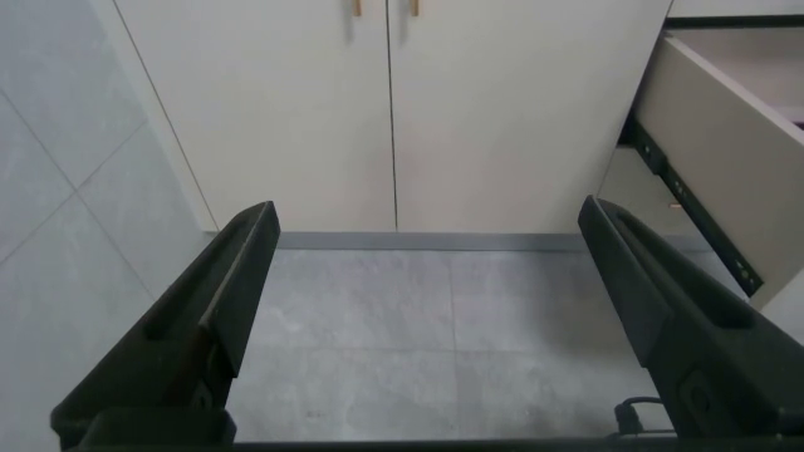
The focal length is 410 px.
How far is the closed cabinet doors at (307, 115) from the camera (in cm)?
71.9
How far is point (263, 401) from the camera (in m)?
0.74
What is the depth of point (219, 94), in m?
0.68
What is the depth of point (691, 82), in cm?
55.0
